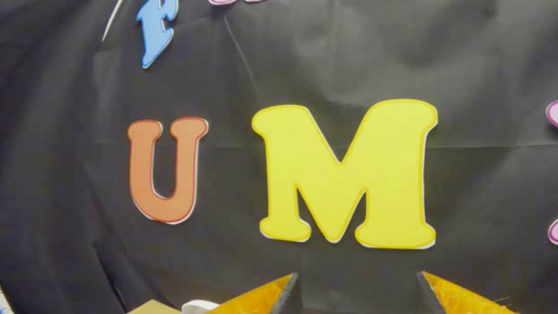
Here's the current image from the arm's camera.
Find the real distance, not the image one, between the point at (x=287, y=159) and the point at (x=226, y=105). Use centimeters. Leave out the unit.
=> 20.8
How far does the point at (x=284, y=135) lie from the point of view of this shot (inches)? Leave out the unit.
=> 21.4
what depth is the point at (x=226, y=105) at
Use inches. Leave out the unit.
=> 24.5
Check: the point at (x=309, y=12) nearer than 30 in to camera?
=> yes
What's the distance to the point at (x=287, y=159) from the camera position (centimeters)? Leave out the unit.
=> 54.3
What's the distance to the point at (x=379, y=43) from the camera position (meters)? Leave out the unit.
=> 0.462
